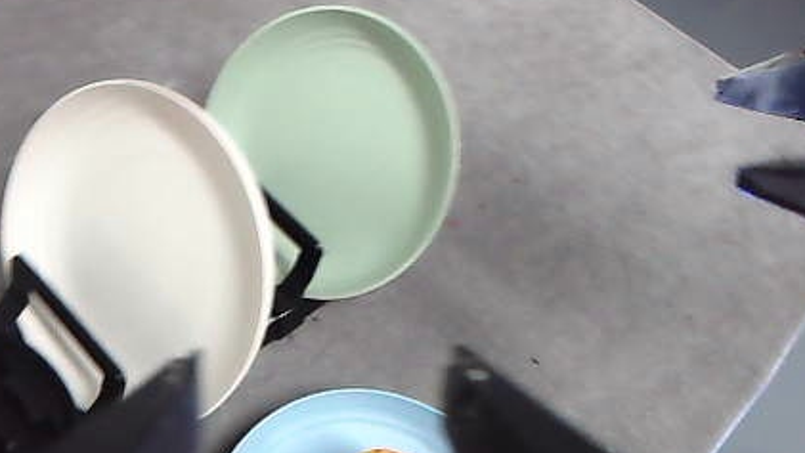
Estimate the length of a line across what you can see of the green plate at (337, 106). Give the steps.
True span ≈ 19.4 cm
Edges: (284, 15), (414, 260)
Apparent span = √((414 - 284)² + (260 - 15)²) = 277 px
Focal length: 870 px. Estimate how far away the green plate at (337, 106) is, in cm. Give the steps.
Distance from the camera = focal length × true span / apparent span = 870 × 19.4 / 277 = 60.9 cm
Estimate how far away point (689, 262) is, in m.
0.746
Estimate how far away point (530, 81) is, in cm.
87.2
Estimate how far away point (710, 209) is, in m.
0.799
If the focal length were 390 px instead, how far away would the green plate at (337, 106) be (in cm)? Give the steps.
Distance from the camera = focal length × true span / apparent span = 390 × 19.4 / 277 = 27.3 cm
